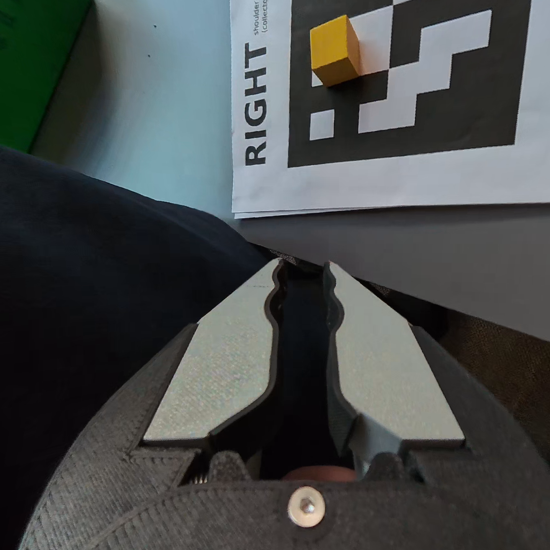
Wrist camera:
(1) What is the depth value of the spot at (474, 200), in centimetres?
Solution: 18.1
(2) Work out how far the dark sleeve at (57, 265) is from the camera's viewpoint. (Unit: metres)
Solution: 0.152
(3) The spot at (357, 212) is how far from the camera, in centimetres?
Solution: 22.4
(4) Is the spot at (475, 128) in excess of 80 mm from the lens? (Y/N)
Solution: Y
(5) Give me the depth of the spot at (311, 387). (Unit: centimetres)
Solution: 18.1
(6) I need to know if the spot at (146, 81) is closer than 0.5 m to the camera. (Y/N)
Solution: Y
